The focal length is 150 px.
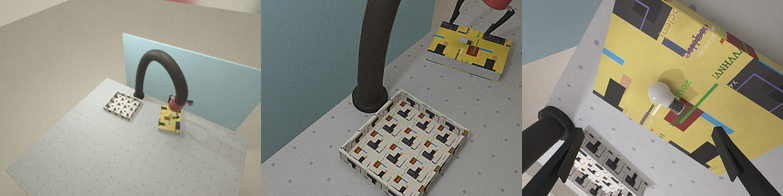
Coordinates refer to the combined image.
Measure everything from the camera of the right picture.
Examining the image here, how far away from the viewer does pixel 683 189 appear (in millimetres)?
323

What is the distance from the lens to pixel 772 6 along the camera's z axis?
13.0 cm

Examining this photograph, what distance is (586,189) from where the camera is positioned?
0.47 metres

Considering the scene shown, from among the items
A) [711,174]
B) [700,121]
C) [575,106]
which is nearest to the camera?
[700,121]

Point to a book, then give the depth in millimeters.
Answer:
(701, 82), 149 millimeters

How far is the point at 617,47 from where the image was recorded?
160mm

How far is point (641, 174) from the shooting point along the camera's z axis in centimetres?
35.5

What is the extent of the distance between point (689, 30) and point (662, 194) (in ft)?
1.22

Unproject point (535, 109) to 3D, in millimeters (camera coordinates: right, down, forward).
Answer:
(-1358, 133, 1753)

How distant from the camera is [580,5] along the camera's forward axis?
0.69 meters

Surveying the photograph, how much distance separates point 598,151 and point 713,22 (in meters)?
0.32

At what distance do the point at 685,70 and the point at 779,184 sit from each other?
226 millimetres

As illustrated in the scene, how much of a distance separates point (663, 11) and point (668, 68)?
0.05 m

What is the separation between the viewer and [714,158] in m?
0.20

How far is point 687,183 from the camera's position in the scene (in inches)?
12.05

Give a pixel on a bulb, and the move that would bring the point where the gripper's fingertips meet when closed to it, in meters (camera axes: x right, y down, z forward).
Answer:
[665,97], offset (0.016, -0.027, 0.025)

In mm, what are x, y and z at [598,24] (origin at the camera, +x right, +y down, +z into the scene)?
(-69, -94, 194)

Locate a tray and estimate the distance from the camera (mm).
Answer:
(599,178), 446 mm

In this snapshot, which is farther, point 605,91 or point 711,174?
point 711,174

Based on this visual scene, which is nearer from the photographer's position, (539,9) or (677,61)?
(677,61)
